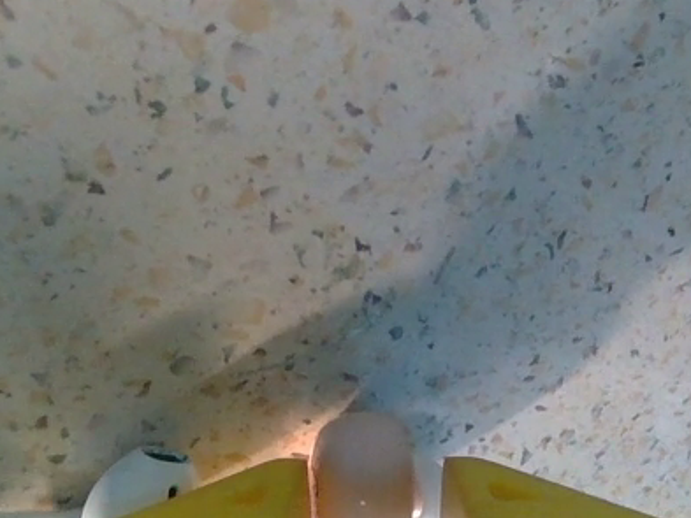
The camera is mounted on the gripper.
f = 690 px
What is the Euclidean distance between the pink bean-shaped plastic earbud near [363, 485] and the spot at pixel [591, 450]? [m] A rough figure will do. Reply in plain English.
About 0.06 metres.
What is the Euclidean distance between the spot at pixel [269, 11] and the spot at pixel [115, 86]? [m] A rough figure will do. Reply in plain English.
About 0.02 metres.
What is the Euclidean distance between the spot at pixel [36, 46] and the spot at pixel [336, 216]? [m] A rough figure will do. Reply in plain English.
About 0.04 metres.
